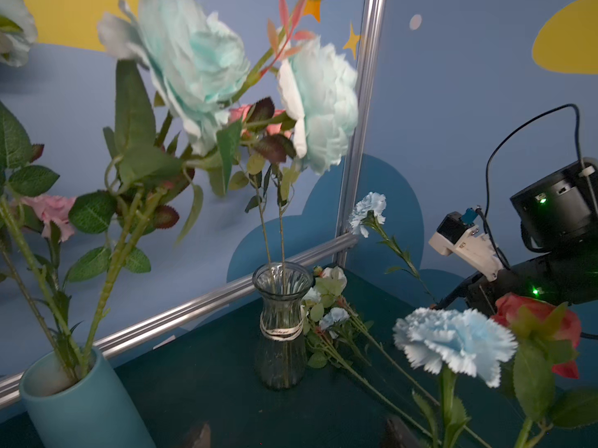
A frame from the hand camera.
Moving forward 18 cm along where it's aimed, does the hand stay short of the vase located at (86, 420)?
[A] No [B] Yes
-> A
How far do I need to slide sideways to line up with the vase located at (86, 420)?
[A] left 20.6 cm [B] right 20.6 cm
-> A
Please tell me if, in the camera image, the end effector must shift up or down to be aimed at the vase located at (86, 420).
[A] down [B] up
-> A
